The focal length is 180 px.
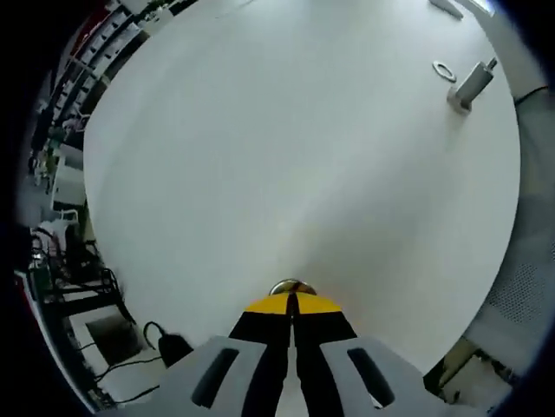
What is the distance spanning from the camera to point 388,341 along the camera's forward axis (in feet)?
0.375

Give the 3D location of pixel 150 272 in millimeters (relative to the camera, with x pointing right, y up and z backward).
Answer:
(-166, -73, -166)

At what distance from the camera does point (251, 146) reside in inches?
5.94

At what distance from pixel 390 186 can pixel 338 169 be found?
0.044 meters

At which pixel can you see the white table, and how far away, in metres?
(286,148), 0.145 metres

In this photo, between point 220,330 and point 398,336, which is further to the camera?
point 220,330

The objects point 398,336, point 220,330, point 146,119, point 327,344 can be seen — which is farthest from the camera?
point 146,119

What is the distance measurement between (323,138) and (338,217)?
0.212 feet

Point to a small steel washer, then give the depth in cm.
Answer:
(292, 287), 13.2 cm

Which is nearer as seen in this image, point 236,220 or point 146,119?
point 236,220

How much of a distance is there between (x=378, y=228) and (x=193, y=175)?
171 millimetres

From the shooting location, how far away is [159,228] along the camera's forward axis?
165 mm

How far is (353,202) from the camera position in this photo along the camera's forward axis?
131 mm

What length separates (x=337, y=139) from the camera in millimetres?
137

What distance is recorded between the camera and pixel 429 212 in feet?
0.386

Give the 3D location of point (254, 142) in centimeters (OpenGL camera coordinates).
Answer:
(-3.0, 6.0, -15.1)

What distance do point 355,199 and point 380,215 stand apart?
0.023 metres

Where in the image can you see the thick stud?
[466, 87]

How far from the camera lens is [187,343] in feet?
0.487

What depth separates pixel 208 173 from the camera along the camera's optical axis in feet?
0.516
